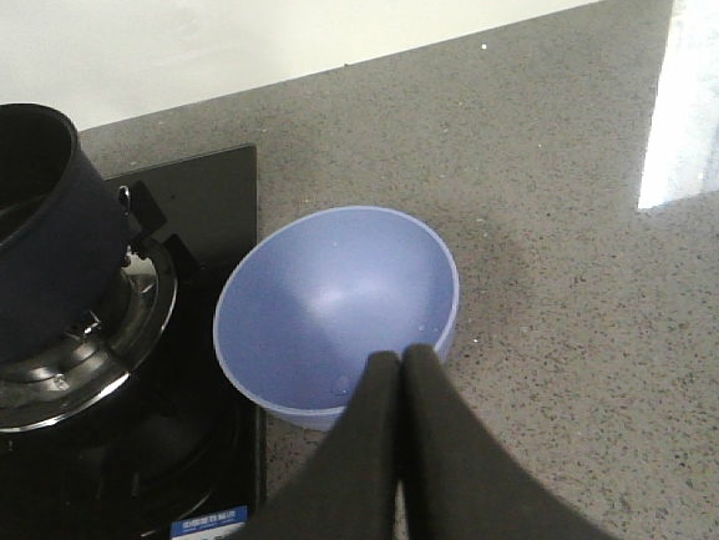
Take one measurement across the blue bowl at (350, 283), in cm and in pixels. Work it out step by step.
Real size ≈ 14.8 cm
Edges: (227, 375), (444, 244)
Apparent size = sqrt((444 - 227)^2 + (375 - 244)^2) = 253 px
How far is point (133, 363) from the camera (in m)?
0.435
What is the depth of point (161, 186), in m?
0.573
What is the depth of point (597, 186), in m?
0.488
